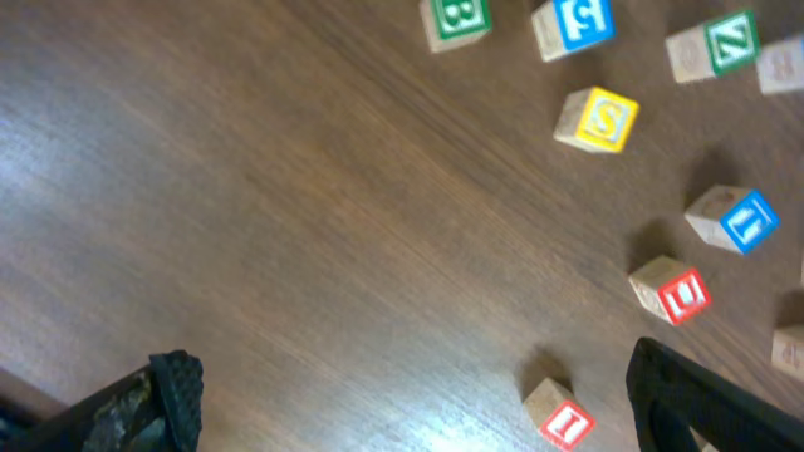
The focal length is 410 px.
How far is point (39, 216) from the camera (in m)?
0.256
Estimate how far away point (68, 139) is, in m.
0.249
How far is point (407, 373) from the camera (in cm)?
29.5
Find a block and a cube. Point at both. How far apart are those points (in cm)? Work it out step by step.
Block: pixel (668, 286), depth ≈ 26.3 cm
Cube: pixel (598, 114), depth ≈ 23.9 cm
Offset in the image plane ≈ 12.0 cm
Depth offset = 26.3 - 23.9 = 2.4 cm
Distance = √(offset in the image plane² + depth offset²) = √(12.0² + 2.4²) = 12.2 cm
